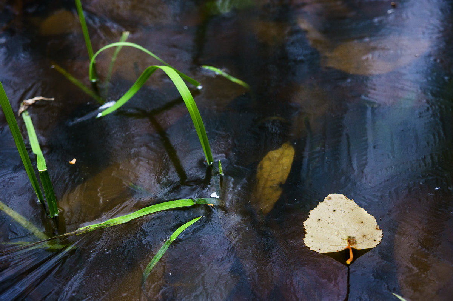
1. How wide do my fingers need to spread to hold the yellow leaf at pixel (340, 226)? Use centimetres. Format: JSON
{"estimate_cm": 3.9}
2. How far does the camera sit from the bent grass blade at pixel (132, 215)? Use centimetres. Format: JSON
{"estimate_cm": 26.7}
